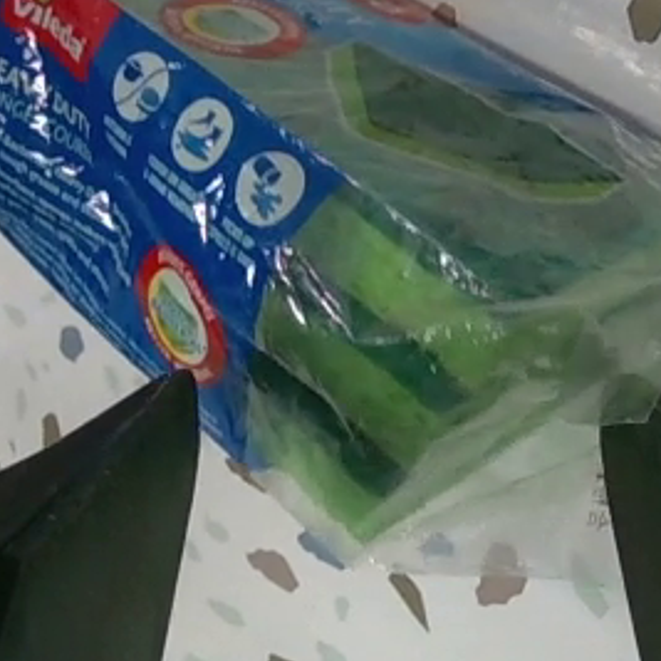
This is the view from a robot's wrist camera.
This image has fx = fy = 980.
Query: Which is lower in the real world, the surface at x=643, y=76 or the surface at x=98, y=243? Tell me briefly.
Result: Of the surface at x=643, y=76 and the surface at x=98, y=243, the surface at x=643, y=76 is lower.
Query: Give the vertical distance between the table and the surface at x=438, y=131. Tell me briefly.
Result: Measured up from the table, the surface at x=438, y=131 is at 5.4 cm.
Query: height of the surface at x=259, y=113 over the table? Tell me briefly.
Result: Relative to the table, the height of the surface at x=259, y=113 is 7.3 cm.
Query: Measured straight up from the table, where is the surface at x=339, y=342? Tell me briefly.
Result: The surface at x=339, y=342 is 8.1 cm above the table.
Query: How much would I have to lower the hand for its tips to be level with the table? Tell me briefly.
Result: To bring its tips level with the table, the hand must descend 6.6 cm.
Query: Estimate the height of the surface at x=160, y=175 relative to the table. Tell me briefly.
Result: Measured up from the table, the surface at x=160, y=175 is at 7.9 cm.
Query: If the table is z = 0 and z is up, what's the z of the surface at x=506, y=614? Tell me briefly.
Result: Measured up from the table, the surface at x=506, y=614 is at 0.0 cm.
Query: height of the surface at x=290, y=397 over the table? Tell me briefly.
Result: Relative to the table, the height of the surface at x=290, y=397 is 8.1 cm.
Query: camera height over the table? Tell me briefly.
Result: The lens's height over the table is 17.4 cm.
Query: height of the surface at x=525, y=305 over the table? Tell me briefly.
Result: The surface at x=525, y=305 is 7.4 cm above the table.
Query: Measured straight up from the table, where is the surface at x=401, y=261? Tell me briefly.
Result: Measured up from the table, the surface at x=401, y=261 is at 7.7 cm.
